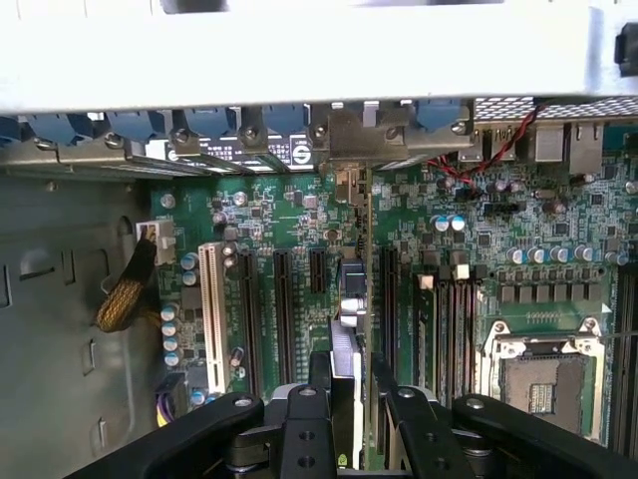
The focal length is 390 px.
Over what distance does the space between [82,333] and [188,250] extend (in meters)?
0.074

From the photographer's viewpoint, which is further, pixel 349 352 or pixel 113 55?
pixel 349 352

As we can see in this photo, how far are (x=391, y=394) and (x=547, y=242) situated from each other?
172 millimetres

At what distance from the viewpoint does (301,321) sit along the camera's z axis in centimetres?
23.5

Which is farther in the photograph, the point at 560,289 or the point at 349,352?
the point at 560,289

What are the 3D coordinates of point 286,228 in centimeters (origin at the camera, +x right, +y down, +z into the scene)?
(-1.8, -0.9, 22.8)

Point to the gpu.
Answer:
(351, 299)

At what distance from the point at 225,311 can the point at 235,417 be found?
142 mm

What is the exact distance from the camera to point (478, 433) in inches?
3.76

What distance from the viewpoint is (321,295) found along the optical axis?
233mm

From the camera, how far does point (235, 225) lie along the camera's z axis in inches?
8.95

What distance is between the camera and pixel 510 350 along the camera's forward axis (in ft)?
0.759

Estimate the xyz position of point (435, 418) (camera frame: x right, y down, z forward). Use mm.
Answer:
(27, 41, 92)

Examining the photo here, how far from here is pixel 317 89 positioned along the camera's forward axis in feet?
0.238

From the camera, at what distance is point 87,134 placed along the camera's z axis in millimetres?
108

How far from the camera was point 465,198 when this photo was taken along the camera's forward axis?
21.6 centimetres

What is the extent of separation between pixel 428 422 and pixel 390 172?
15.8 cm
